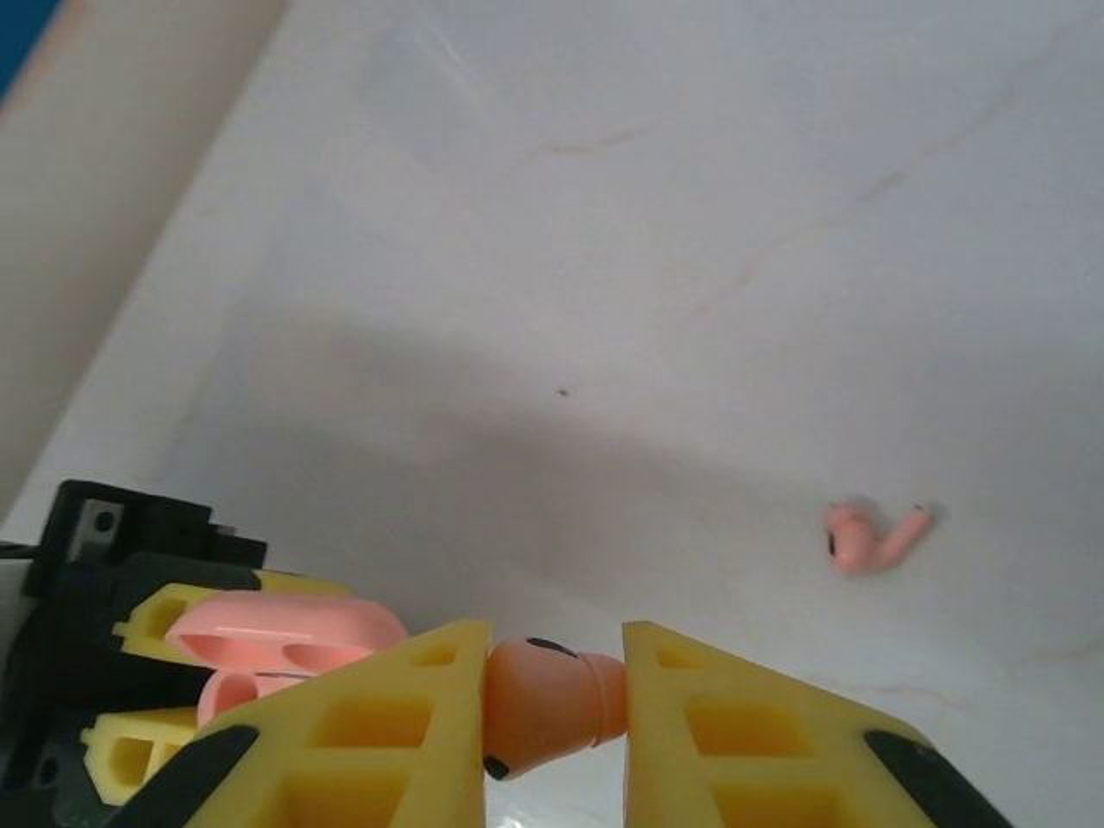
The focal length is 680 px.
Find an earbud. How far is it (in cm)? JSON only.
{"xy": [856, 551], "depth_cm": 20.1}
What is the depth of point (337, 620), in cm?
14.5
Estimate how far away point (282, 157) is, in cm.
53.1
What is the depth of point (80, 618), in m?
0.181
